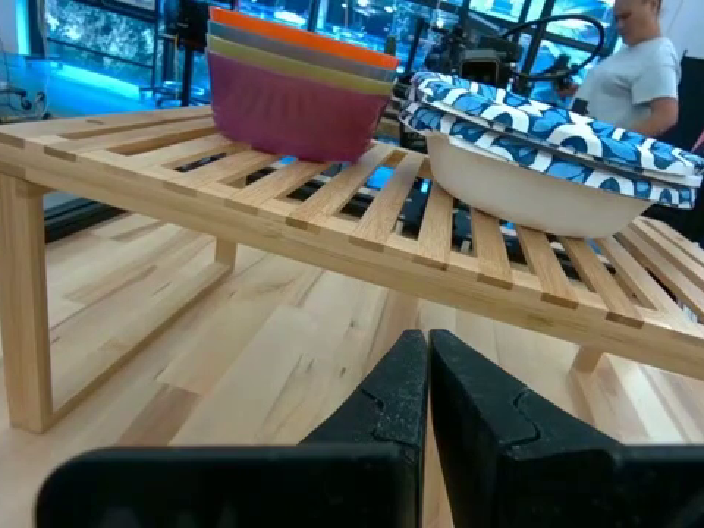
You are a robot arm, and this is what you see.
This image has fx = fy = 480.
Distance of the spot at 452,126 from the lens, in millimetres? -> Estimated at 245 mm.
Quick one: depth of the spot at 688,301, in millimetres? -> Estimated at 232 mm.
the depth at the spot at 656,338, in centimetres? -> Looks like 19.0 cm.
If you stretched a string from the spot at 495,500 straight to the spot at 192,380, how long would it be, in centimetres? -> roughly 32.4 cm
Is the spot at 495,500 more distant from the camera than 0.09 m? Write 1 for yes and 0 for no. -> 0
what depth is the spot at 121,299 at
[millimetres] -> Roughly 417 mm from the viewpoint.
